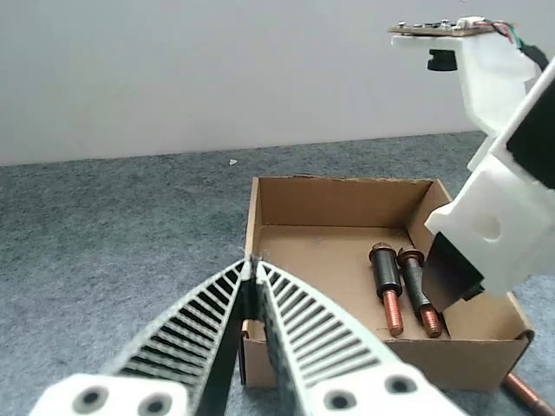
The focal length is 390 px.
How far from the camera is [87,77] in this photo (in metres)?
0.395

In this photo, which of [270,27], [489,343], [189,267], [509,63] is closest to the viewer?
[509,63]

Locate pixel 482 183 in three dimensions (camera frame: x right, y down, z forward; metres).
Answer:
(0.070, -0.008, 0.134)

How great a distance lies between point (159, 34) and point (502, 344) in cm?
38.1

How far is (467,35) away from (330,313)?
0.123 m

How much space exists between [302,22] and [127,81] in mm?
190

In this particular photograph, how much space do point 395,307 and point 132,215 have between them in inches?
9.59

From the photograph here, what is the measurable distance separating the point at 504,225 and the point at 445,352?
103mm

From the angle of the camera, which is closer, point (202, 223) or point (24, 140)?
point (202, 223)

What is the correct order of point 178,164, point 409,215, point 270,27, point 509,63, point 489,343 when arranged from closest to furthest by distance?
point 509,63
point 489,343
point 409,215
point 270,27
point 178,164

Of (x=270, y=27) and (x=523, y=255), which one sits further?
(x=270, y=27)

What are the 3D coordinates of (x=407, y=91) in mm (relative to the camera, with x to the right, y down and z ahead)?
(156, -140, 472)

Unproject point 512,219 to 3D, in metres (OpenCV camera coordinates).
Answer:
(0.077, 0.004, 0.129)

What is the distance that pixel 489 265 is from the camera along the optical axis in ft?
0.462

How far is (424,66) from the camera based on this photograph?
45.8 cm

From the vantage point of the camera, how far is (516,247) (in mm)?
130

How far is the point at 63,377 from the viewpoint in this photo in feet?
0.768

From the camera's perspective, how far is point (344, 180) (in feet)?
1.066

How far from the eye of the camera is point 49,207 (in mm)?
371

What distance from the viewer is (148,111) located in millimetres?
426

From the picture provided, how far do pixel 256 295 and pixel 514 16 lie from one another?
0.488 m

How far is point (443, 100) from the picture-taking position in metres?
0.490

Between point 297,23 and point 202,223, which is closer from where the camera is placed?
point 202,223
